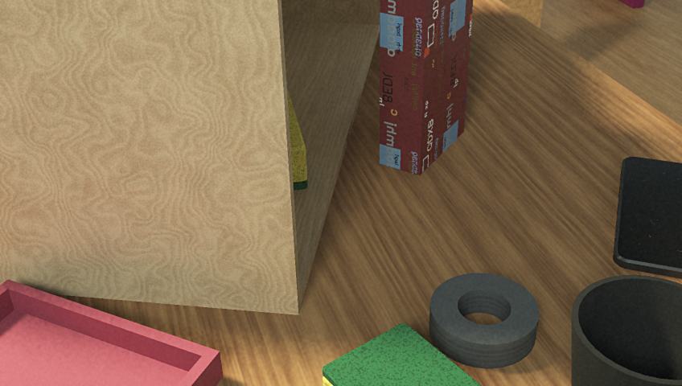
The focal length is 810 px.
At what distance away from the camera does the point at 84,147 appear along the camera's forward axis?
465 mm

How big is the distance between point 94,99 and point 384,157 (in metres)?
0.274

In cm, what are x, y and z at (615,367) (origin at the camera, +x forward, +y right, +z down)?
(35.1, 12.0, 7.6)

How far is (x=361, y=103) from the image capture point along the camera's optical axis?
0.758m

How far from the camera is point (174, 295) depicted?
51.9cm

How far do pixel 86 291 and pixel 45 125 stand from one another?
0.405ft

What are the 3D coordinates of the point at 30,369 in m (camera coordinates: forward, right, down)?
(0.473, -0.182, 0.104)

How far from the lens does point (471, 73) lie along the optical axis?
80.8 centimetres

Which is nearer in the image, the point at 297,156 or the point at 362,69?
the point at 297,156

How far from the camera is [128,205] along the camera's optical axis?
48.4cm

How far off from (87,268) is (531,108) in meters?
0.424

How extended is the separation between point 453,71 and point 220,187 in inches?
10.18

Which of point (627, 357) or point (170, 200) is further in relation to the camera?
point (170, 200)

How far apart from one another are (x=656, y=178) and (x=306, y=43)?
1.306ft

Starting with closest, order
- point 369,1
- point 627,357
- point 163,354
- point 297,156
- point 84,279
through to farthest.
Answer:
1. point 627,357
2. point 163,354
3. point 84,279
4. point 297,156
5. point 369,1

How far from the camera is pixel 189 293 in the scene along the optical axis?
515 millimetres

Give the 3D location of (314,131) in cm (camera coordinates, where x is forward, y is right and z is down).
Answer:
(69.8, -2.3, -5.3)

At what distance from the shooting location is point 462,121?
69.7cm

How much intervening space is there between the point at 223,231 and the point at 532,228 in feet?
0.762

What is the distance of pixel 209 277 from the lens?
1.659ft

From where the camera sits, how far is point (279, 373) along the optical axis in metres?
0.470

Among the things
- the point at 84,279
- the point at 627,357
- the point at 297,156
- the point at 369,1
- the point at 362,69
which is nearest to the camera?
the point at 627,357

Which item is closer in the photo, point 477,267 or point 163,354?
point 163,354
